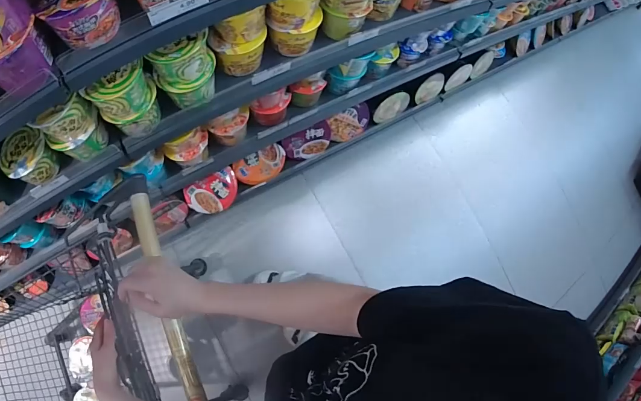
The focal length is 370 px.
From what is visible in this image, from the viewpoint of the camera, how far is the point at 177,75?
0.661m

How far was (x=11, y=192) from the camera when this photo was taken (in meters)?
0.646

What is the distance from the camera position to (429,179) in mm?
1669

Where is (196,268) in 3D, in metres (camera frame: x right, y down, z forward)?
(-0.438, 0.247, 1.258)

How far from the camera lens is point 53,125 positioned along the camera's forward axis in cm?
55.2

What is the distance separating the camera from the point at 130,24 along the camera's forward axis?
0.498 m

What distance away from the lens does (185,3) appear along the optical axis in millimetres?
502

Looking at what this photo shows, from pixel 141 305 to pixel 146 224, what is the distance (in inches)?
4.80

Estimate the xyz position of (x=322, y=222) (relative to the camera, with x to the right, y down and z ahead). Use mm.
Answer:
(9, 88, 1521)

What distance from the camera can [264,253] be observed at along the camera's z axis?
1430 mm

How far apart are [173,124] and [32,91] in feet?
1.212

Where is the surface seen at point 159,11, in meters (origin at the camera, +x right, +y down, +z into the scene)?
(-0.240, -0.298, 0.485)

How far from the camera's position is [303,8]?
0.712 meters

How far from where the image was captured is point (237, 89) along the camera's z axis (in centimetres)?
80.7
